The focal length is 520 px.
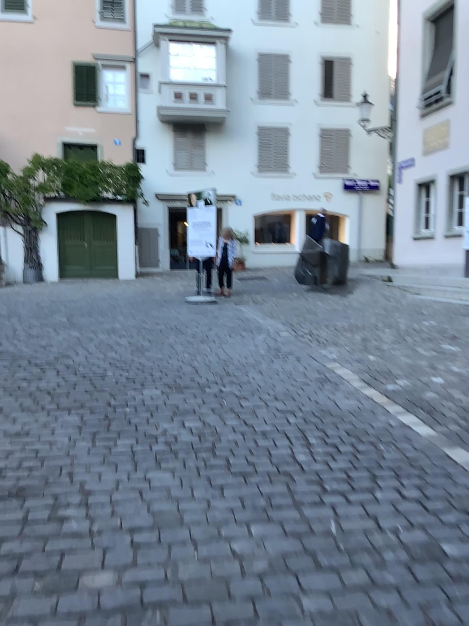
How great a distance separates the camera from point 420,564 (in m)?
2.14

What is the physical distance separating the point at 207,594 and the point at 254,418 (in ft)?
6.24

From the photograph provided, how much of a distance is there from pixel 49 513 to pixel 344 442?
184 cm

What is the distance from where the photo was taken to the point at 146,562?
6.90 feet

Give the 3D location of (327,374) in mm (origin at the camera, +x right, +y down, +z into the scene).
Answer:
(902, 653, 4980)

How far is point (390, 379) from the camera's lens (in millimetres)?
4812

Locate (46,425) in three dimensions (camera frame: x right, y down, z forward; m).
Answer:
(-1.30, 0.83, 3.59)

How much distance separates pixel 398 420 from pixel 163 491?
75.5 inches

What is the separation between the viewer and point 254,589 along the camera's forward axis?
196 centimetres

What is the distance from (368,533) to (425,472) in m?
0.80

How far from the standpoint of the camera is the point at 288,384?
4.66 metres

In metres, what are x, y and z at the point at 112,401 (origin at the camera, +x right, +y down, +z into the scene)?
(-0.96, 0.76, 4.12)

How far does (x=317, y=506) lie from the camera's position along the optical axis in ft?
8.46

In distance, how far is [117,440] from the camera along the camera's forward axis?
11.0 feet

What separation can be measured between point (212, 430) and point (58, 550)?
4.90 feet

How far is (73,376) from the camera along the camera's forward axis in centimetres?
480

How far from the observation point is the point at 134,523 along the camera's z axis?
2.38m
